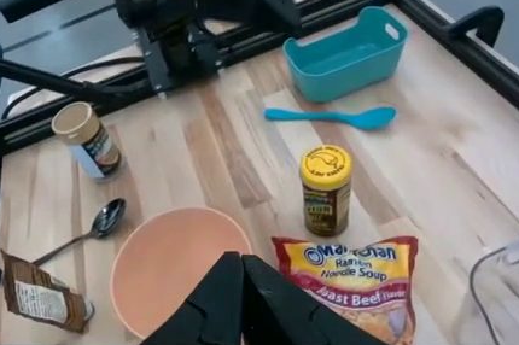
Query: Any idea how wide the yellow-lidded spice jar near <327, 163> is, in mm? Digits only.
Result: 46
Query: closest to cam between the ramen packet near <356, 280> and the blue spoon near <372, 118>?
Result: ramen packet
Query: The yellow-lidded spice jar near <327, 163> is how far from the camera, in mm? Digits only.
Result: 375
